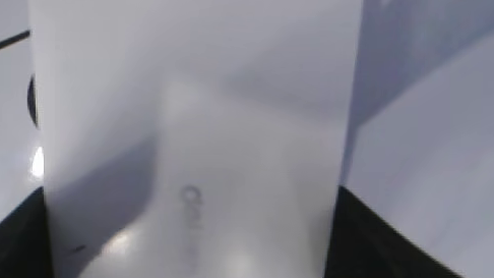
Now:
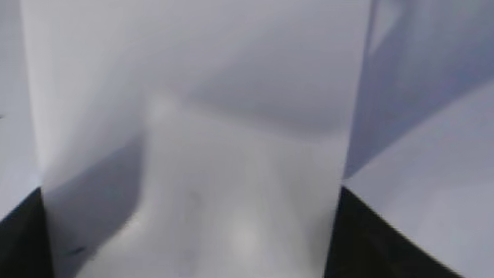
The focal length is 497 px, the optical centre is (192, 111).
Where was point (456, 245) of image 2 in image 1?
[423, 203]
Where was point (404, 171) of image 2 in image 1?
[376, 127]
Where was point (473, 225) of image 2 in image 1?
[439, 183]
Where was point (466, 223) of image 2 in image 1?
[432, 181]
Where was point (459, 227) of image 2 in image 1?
[427, 185]
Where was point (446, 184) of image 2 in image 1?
[416, 141]
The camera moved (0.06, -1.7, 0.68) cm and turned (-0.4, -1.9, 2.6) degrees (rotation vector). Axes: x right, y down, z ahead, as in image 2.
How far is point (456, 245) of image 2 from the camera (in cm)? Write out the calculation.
Match in image 1: (423, 203)
Lens distortion: small
With the camera's turn undone = (423, 203) rotated by (0.4, 1.9, -2.6) degrees = (447, 190)
Disparity in y = 190 − 245 = -55 px
Pixels from centre = 190 − 111 = 79 px
Depth = (focal length × move down − pixels from centre × move ahead) ÷ disparity = (497 × (-1.7) − 79 × 0.68) ÷ (-55) = (-844.9 − 53.72) ÷ (-55) = -898.62 ÷ (-55) = 16.3 cm
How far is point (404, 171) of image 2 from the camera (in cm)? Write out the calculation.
Match in image 1: (376, 127)
Lens distortion: small
With the camera's turn undone = (376, 127) rotated by (0.4, 1.9, -2.6) degrees = (395, 115)
Disparity in y = 115 − 171 = -56 px
Pixels from centre = 115 − 111 = 4 px
Depth = (focal length × move down − pixels from centre × move ahead) ÷ disparity = (497 × (-1.7) − 4 × 0.68) ÷ (-56) = (-844.9 − 2.72) ÷ (-56) = -847.62 ÷ (-56) = 15.1 cm
